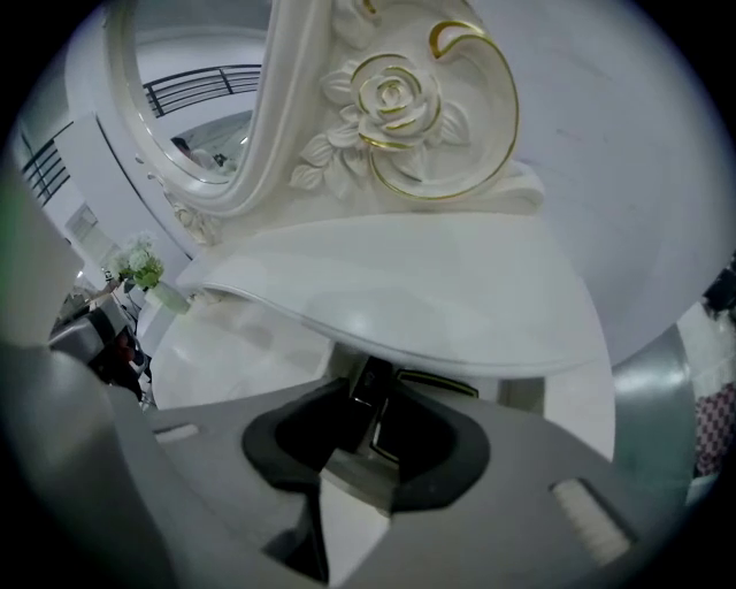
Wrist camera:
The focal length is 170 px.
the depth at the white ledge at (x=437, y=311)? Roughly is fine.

about 9 centimeters

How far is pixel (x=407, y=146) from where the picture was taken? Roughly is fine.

about 11 centimeters

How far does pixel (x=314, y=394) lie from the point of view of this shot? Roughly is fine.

about 8 centimeters

